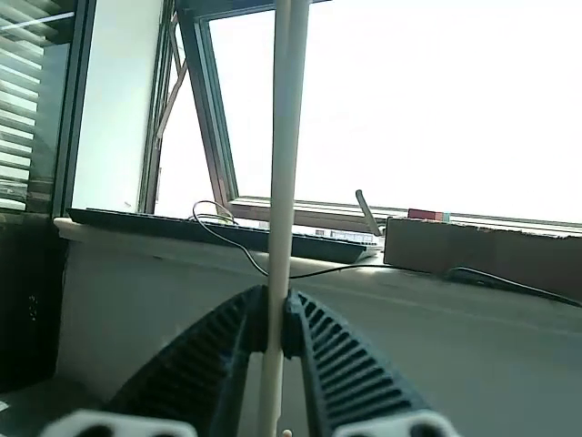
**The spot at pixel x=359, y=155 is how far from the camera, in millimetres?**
840mm

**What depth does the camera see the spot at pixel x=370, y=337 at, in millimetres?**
442mm

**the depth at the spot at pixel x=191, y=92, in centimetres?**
88cm

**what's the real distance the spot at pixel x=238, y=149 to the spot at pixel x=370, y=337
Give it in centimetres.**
64cm

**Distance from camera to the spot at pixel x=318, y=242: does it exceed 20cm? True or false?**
true

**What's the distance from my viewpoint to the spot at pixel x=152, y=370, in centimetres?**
9cm

